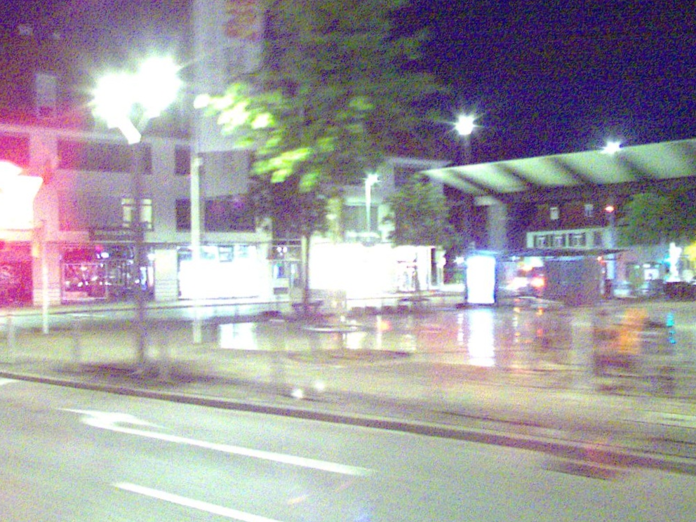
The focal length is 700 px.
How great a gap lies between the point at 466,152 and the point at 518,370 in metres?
22.4

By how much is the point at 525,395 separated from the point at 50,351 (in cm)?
1070

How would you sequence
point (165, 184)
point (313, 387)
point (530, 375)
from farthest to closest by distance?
1. point (165, 184)
2. point (530, 375)
3. point (313, 387)

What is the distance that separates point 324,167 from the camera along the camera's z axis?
12294mm

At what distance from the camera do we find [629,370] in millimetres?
8950

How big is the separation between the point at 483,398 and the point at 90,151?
121 feet

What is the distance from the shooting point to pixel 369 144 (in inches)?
523

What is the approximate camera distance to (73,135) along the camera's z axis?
3887cm

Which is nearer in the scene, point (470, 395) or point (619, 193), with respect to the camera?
point (470, 395)

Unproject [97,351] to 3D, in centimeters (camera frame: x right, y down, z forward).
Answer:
(-523, 186, 1404)

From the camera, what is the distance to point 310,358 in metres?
11.7

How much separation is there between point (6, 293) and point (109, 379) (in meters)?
30.8

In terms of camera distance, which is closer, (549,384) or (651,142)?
(651,142)

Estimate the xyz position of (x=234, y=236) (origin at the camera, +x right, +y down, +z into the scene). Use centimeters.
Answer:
(-760, -159, 4629)

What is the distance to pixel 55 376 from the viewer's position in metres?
10.5

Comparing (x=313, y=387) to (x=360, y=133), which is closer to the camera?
(x=313, y=387)

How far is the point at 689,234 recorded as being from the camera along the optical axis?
44.4 metres

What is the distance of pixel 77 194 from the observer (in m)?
39.3

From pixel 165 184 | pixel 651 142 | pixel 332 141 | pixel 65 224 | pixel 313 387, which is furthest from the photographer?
pixel 165 184

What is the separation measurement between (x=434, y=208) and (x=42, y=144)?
23.3 metres

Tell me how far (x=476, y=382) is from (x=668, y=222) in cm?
3483

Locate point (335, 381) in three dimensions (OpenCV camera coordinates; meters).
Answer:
(-0.20, 1.59, 9.61)

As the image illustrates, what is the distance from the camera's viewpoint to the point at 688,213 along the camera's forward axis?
43.7m
